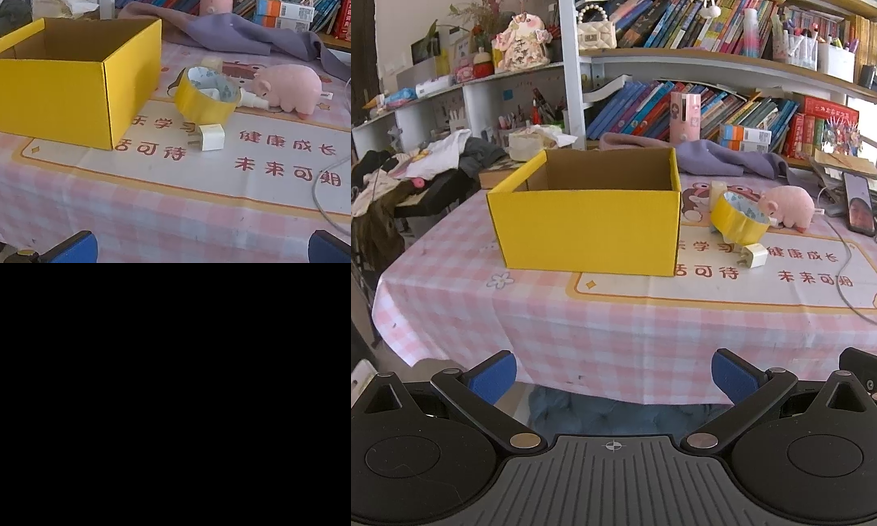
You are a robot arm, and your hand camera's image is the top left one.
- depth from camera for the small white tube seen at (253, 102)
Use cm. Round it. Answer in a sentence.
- The distance from the camera to the small white tube seen at (253, 102) is 49 cm.
